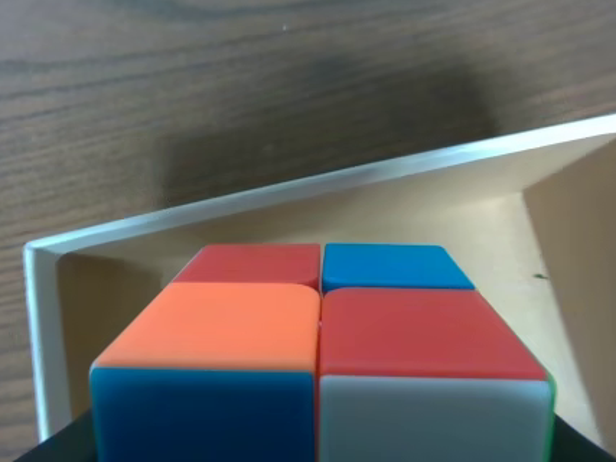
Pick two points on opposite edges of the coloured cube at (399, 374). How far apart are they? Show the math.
Physical span ~ 2.7 cm
Opposite edges: (319, 374), (546, 374)
Apparent span = 546 - 319 = 227 px
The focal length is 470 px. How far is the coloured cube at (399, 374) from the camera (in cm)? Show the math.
Depth = focal length * physical span / apparent span = 470 * 2.7 / 227 = 5.6 cm
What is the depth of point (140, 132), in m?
0.24
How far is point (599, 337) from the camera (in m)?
0.18
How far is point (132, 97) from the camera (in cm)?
24.7
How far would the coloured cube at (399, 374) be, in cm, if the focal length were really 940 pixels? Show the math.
Depth = focal length * physical span / apparent span = 940 * 2.7 / 227 = 11.2 cm
